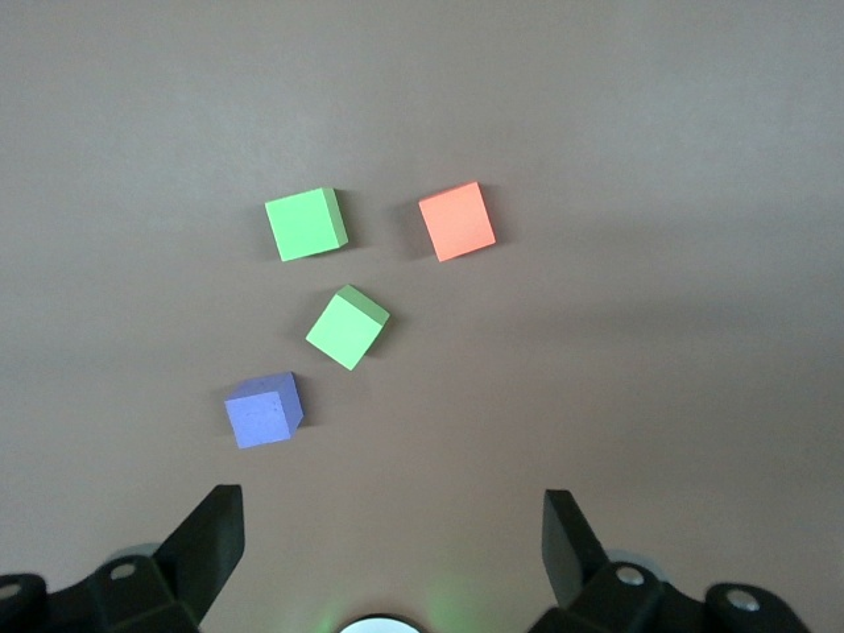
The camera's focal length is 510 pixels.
[request] Of the two upright gridlines in a rule-of-thirds overlay, which one, right or left, is more distant from the purple cube near x=263, y=409?
[reply] right
[request] If the purple cube near x=263, y=409 tows the orange block near x=455, y=219 behind it, which way is the pair heading in the image, left or right?
[reply] left
